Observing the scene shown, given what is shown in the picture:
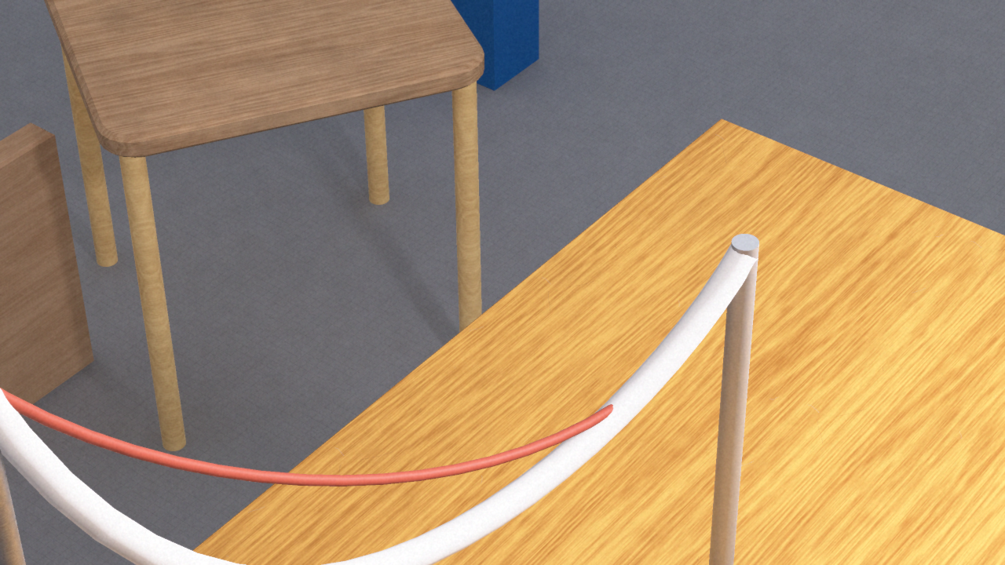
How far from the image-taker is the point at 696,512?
1.262m

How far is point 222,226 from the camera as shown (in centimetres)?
292.8

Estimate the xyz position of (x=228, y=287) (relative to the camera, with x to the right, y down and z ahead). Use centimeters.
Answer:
(-35.9, 0.7, 282.5)

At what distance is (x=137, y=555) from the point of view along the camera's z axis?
0.836 metres

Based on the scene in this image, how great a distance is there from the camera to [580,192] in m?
2.978

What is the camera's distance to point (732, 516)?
107.9 centimetres

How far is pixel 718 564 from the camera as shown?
3.610 ft

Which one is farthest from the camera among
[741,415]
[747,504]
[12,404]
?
[747,504]

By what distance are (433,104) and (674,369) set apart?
7.199 feet

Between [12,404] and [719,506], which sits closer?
[12,404]

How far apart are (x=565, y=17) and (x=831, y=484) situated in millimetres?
2121

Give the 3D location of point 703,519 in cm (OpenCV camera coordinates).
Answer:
(11.7, 13.8, 125.8)

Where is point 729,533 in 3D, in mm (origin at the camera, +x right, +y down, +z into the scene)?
(114, 126, 1086)

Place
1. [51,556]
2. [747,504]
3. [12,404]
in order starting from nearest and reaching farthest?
[12,404]
[747,504]
[51,556]

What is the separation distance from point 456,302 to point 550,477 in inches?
71.90

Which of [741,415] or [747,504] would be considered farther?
[747,504]

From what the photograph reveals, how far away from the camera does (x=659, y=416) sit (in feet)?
4.355

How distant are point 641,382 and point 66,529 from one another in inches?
63.94

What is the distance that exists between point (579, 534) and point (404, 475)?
1.149ft

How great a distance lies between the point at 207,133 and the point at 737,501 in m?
1.345

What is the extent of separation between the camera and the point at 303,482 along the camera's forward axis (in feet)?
2.880

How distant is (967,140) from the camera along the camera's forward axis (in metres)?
3.063

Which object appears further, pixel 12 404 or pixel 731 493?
pixel 731 493
